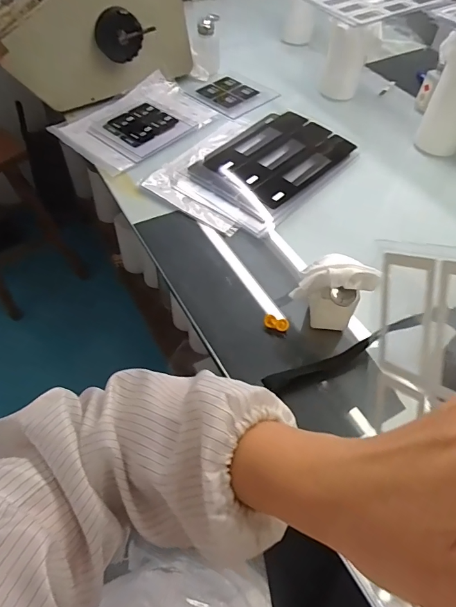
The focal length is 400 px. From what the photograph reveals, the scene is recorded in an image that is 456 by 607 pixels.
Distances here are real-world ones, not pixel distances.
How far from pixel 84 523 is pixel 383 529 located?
17.3 cm

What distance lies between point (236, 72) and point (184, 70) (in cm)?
14.9

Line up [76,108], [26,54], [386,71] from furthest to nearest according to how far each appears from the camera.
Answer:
[386,71] → [76,108] → [26,54]

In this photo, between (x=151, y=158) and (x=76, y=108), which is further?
(x=76, y=108)

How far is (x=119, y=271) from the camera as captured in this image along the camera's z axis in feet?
4.90

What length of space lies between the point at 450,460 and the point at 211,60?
1174 millimetres

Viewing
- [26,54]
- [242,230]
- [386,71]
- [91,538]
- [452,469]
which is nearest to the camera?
[452,469]

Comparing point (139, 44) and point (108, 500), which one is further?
point (139, 44)

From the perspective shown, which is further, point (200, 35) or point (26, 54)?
point (200, 35)

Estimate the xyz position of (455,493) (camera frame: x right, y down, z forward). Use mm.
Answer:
(73, 61, 127)

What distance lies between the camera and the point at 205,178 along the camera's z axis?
796 mm

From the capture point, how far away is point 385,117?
3.118ft

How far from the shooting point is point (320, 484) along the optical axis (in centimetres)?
17.7

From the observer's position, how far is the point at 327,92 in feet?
3.29

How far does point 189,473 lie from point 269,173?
0.68m

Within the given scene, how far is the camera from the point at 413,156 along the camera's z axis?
2.790ft

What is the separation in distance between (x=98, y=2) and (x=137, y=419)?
3.014 ft

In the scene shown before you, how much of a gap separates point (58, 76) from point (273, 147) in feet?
1.65

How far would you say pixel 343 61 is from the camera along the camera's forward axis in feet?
3.05

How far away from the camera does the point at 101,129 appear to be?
0.91 meters

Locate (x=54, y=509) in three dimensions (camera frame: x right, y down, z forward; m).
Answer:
(-0.103, 0.123, 0.235)

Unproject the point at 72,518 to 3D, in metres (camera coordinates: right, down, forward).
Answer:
(-0.093, 0.129, 0.237)

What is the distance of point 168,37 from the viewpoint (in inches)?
37.02
